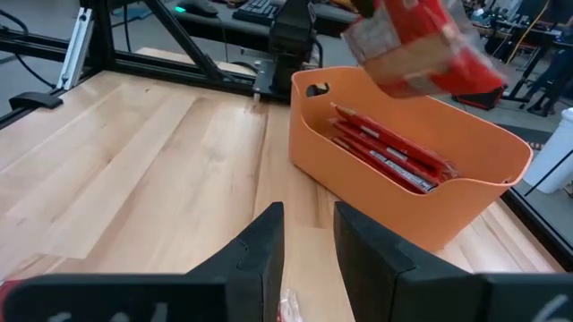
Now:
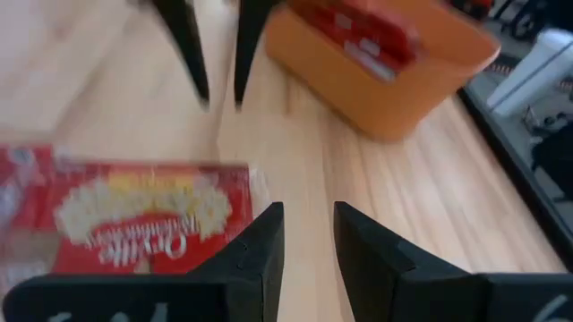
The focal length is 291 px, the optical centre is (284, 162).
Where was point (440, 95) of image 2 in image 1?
[481, 205]
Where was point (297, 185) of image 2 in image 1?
[334, 312]
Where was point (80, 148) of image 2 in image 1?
hidden
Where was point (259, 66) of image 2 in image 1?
[287, 174]
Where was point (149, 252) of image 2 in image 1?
out of view
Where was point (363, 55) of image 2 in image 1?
[391, 165]
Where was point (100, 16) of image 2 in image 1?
[144, 137]
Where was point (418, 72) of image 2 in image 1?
[453, 184]
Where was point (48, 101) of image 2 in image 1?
[87, 225]
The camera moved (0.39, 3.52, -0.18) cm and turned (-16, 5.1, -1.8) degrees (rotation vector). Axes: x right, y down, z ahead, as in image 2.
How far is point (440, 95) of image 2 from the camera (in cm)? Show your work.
Match in image 1: (481, 205)
Lens distortion: small
Corrected for the turn = (481, 205) rotated by (16, -5.1, 1.8) degrees = (444, 129)
Disparity in y = 129 - 95 = 34 px
Pixels from centre = 129 - 162 = -33 px
Depth = (focal length · move down - pixels from centre · move ahead) / disparity = (291 · 3.52 - (-33) · (-0.18)) / 34 = (1024.32 - 5.94) / 34 = 1018.38 / 34 = 30.0 cm
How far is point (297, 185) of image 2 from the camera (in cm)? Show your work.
Match in image 1: (334, 312)
Lens distortion: small
Corrected for the turn = (334, 312) rotated by (16, -5.1, 1.8) degrees = (301, 220)
Disparity in y = 220 - 185 = 35 px
Pixels from centre = 220 - 162 = 58 px
Depth = (focal length · move down - pixels from centre · move ahead) / disparity = (291 · 3.52 - 58 · (-0.18)) / 35 = (1024.32 - (-10.44)) / 35 = 1034.76 / 35 = 29.6 cm
